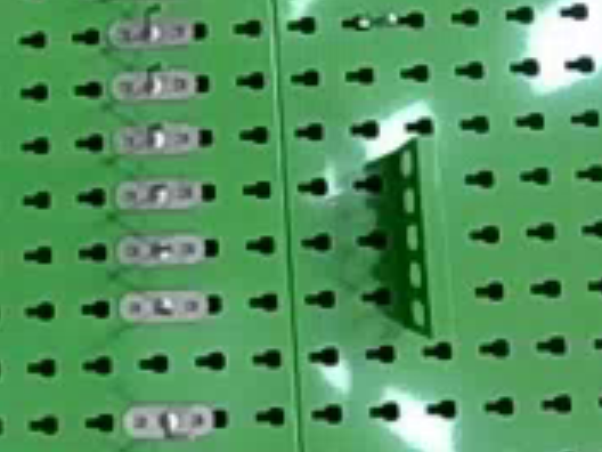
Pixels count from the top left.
Tell me the distance from the viewpoint to the spot at (220,234).
0.664 m
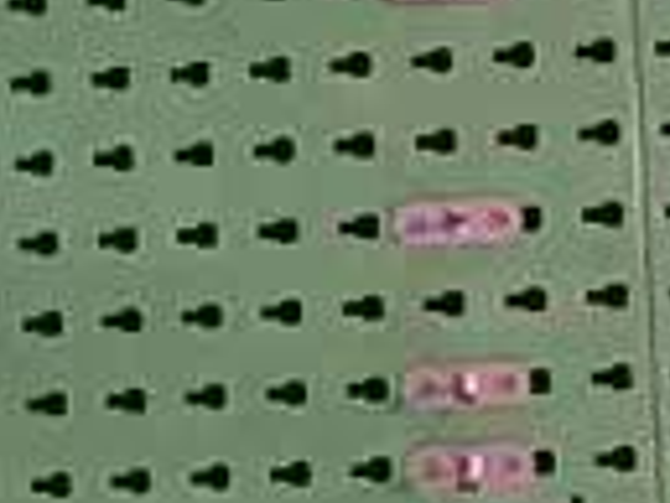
Tell me the distance from the viewpoint to the spot at (324,33).
0.698 m
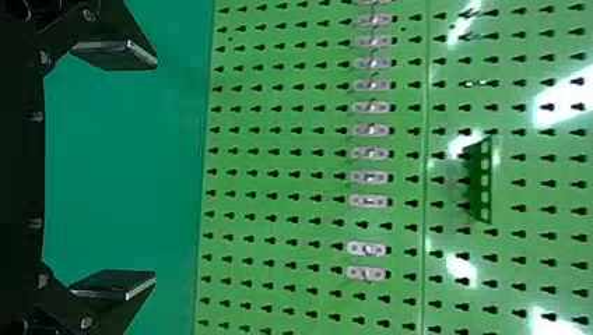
Tell me the distance from the viewpoint to the spot at (155,83).
0.560 m
